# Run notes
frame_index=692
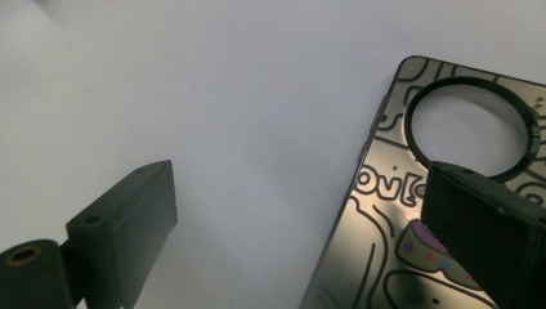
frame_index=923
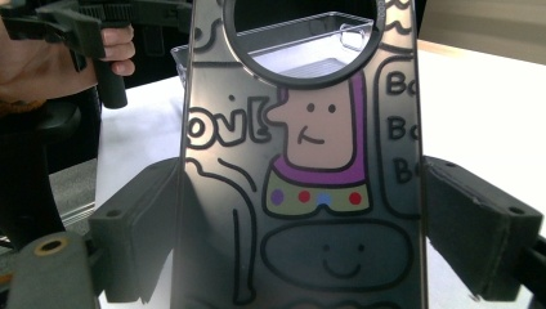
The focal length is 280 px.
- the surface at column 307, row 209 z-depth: 7.6 cm
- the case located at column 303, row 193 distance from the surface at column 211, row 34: 5.4 cm
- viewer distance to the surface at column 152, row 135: 34.0 cm
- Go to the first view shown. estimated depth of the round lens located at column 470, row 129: 14.1 cm
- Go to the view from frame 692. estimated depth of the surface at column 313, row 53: 17.5 cm
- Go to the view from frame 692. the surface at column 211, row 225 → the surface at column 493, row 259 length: 12.0 cm
